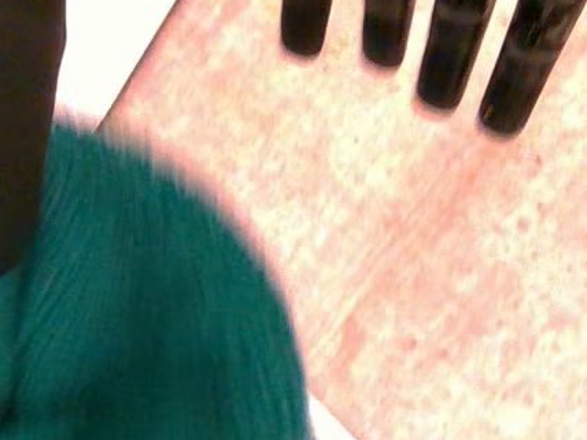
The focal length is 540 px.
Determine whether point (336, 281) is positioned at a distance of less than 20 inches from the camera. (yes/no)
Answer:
No
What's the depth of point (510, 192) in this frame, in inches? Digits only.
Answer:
26.0
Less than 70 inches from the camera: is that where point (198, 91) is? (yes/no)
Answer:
Yes
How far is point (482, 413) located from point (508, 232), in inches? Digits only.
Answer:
8.7
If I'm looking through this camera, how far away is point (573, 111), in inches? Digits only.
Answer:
25.1
